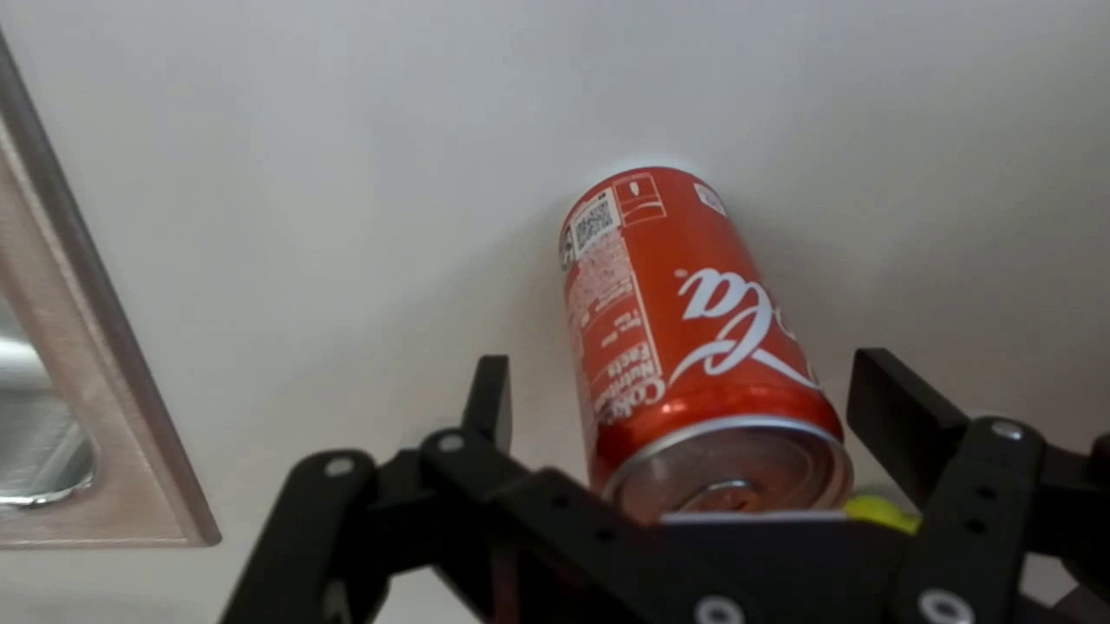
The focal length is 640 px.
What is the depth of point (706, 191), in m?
0.190
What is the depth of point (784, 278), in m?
0.225
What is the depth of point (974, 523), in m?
0.085
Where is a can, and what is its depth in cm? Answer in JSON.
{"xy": [711, 423], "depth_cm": 12.4}
